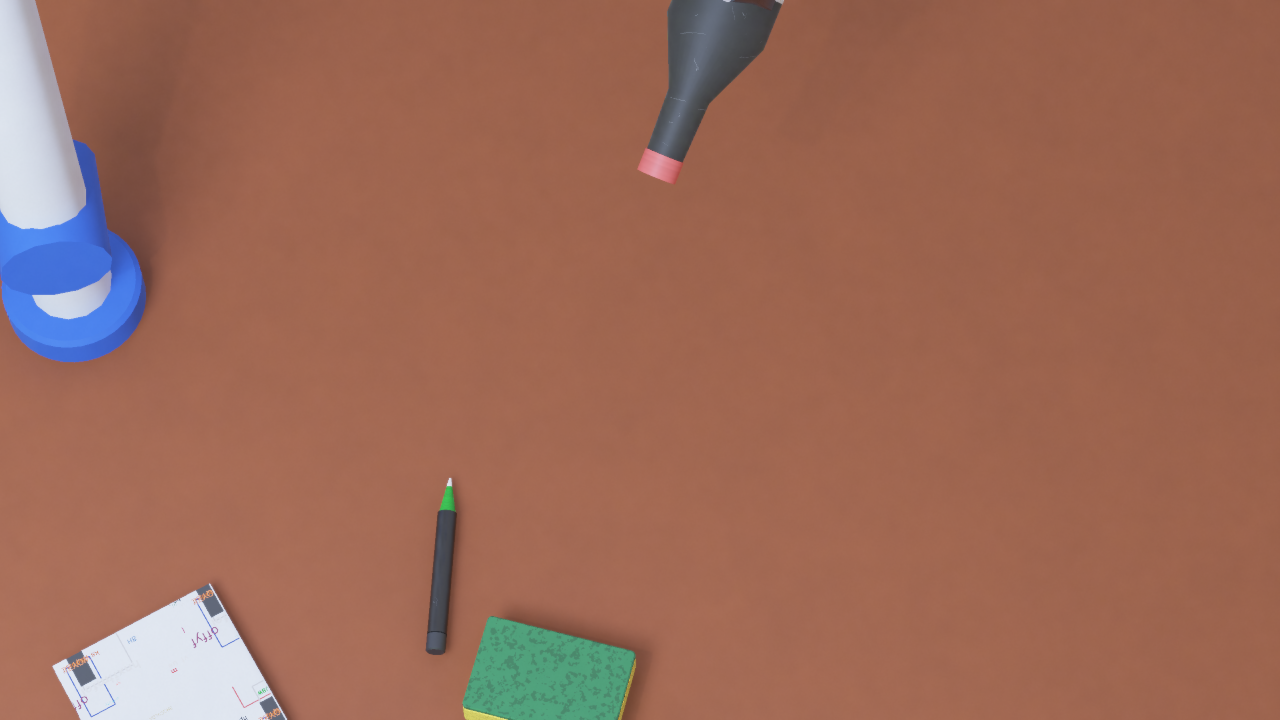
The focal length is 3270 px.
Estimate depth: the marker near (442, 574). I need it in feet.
Maybe 8.1 ft.
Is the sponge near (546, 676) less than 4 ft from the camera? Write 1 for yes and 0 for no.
0
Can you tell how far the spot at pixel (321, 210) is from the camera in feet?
The spot at pixel (321, 210) sits about 8.6 ft away.
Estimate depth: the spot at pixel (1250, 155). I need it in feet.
Approximately 8.7 ft.
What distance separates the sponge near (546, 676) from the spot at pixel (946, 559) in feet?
Around 1.1 ft.
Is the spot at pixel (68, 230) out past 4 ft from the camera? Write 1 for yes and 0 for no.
1
